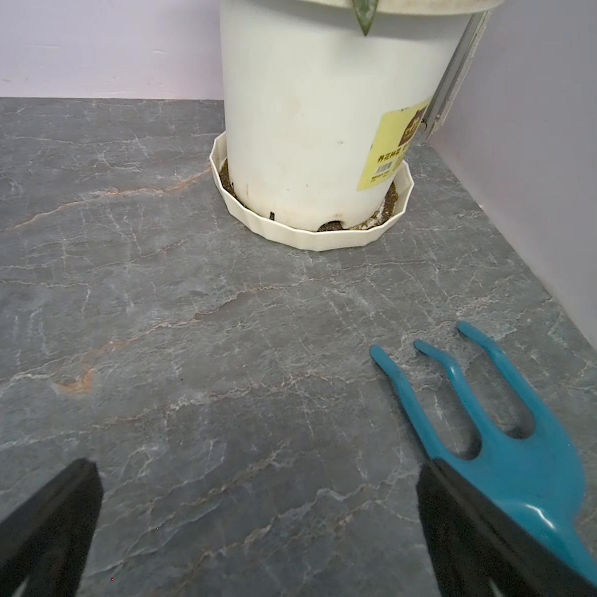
the blue garden fork at column 527, row 473 camera depth: 0.151 m
left/right shift for the blue garden fork at column 527, row 473: right: 0.122 m
